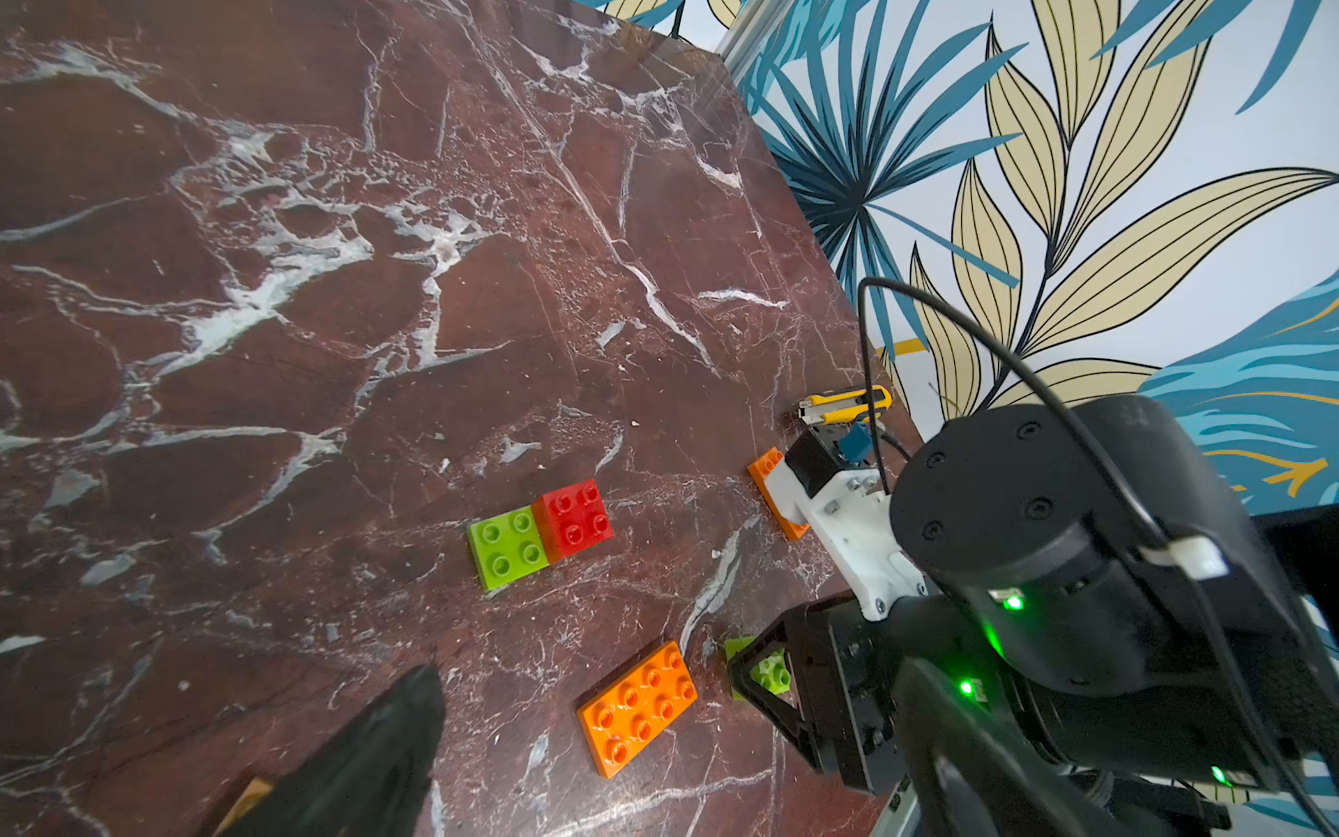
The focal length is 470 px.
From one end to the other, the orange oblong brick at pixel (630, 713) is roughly 6.4 centimeters.
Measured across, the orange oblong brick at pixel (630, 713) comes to 3.5 centimeters.
